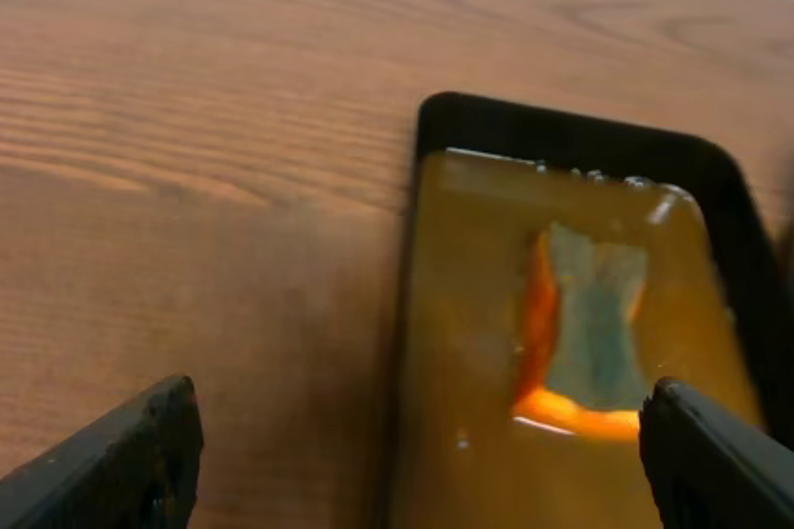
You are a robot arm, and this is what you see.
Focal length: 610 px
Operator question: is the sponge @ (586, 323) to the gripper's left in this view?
No.
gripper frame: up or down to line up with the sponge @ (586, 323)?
Go down.
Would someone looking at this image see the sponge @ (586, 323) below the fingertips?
No.
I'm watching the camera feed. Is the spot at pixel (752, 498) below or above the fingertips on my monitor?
The spot at pixel (752, 498) appears below the fingertips in the picture.
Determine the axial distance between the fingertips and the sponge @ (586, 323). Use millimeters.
Looks like 161 mm.
